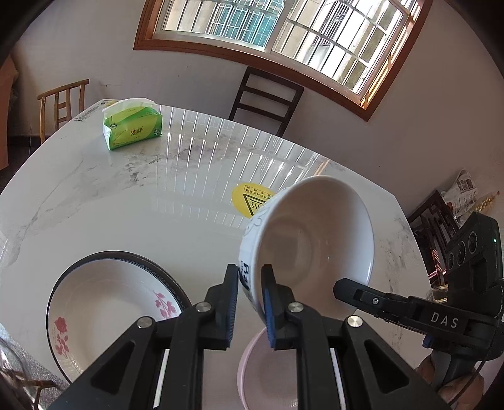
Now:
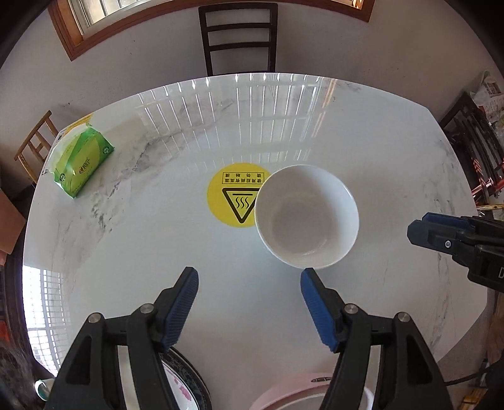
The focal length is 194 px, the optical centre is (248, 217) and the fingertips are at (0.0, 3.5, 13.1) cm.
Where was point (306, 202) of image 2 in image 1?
[306, 223]
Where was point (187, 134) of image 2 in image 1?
[224, 153]
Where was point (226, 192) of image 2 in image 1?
[245, 196]
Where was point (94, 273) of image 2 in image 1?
[107, 210]
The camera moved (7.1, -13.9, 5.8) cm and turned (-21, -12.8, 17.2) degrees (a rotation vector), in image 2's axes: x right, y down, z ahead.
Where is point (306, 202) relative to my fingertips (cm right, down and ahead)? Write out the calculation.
In image 1: (306, 223)
Lens distortion: small
Corrected for the turn = (306, 223) rotated by (21, 12.8, -17.2) degrees = (352, 118)
Parallax in y = 118 - 202 = -84 px
Pixels from centre = 118 - 217 = -99 px
Depth = (focal length * move down - pixels from centre * move ahead) / parallax = (194 * (-13.9) - (-99) * 5.8) / (-84) = (-2696.6 - (-574.2)) / (-84) = -2122.4 / (-84) = 25.3 cm
Right of the camera ~ 7.8 cm
Down from the camera ~ -2.1 cm
From the fingertips = (right, down, depth) - fingertips = (7.8, -2.1, 25.3) - (0.0, 3.5, 13.1) = (7.8, -5.6, 12.2) cm
Would closing now pinch that exact spot? no
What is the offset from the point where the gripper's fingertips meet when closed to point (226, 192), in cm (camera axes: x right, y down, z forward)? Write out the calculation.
In image 1: (245, 196)
Lens distortion: small
Corrected for the turn = (245, 196) rotated by (21, 12.8, -17.2) degrees = (272, 112)
Parallax in y = 112 - 192 = -80 px
Pixels from centre = 112 - 217 = -105 px
Depth = (focal length * move down - pixels from centre * move ahead) / parallax = (194 * (-13.9) - (-105) * 5.8) / (-80) = (-2696.6 - (-609)) / (-80) = -2087.6 / (-80) = 26.1 cm
Right of the camera = (x - centre x) * depth / focal length = (226 - 248) * 26.1 / 194 = -3.0 cm
Down from the camera = (y - centre y) * depth / focal length = (192 - 217) * 26.1 / 194 = -3.4 cm
From the fingertips = (right, down, depth) - fingertips = (-3.0, -3.4, 26.1) - (0.0, 3.5, 13.1) = (-3.0, -6.9, 13.0) cm
Would closing now pinch that exact spot? no
